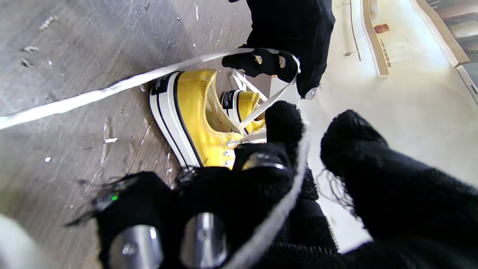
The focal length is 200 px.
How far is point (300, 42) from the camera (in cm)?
22.7
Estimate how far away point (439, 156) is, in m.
0.487
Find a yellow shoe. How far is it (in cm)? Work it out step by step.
Pixel: (201, 133)
Edge pixels: (164, 135), (223, 111)
Size in the image = √((223 − 164)² + (135 − 111)²) = 64 px
Actual size ≈ 7.0 cm
Distance = focal length × actual size / size in the image = 200 × 7.0 / 64 = 21.9 cm
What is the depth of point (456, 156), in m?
0.476
